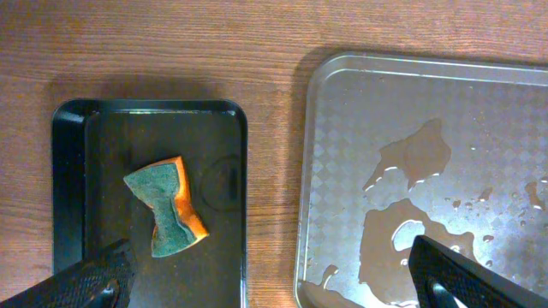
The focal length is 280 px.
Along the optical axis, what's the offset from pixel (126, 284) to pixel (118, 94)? About 220 mm further away.
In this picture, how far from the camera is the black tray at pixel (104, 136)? The camera is 304 mm from the black tray at pixel (104, 136).
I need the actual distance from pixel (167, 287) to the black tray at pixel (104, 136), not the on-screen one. approx 181 mm
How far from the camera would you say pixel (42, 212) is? It's about 306 mm away.
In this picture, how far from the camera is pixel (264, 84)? Roughly 313 mm.
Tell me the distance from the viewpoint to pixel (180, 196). 285 mm from the camera.
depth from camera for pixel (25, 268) About 306 mm from the camera.
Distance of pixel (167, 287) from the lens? About 308 mm from the camera.
